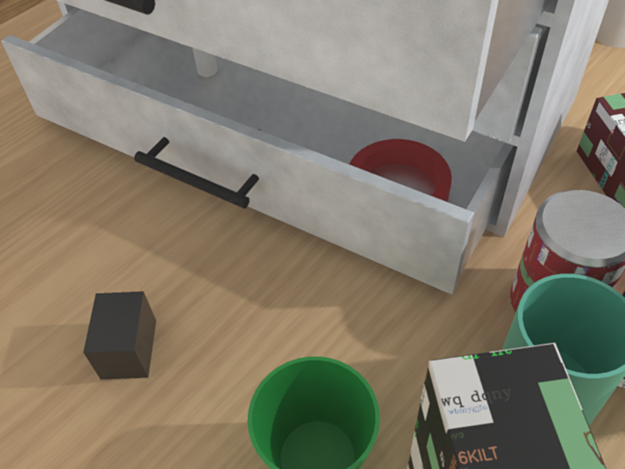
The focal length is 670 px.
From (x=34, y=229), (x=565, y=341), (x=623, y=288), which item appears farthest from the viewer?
(x=34, y=229)

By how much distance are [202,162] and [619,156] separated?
0.389m

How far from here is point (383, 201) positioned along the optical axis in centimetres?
53.3

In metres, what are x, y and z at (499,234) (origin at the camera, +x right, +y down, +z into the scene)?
(0.176, 0.000, 0.627)

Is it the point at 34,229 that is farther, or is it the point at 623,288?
the point at 34,229

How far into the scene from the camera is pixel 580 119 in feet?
2.369

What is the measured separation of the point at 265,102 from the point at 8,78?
1.068 feet

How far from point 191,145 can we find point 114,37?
257mm

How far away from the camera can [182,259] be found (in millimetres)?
626

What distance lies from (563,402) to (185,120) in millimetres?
409

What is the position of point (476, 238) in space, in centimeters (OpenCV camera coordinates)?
(14.5, 0.4, 58.9)

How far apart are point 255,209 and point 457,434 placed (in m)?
0.393

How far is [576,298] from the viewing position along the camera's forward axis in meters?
0.490

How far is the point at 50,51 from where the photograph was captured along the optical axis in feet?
2.141

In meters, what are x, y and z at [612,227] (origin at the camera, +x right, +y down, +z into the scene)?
(0.221, -0.005, 0.491)

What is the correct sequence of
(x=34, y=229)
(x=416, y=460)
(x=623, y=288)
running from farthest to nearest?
(x=34, y=229) > (x=623, y=288) > (x=416, y=460)

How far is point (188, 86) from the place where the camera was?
76.4 centimetres

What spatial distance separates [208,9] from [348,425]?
30.9 cm

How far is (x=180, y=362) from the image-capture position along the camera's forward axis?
559 millimetres

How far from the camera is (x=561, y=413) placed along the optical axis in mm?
312

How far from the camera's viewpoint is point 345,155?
26.92 inches

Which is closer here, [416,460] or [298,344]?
[416,460]

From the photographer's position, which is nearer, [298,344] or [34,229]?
[298,344]
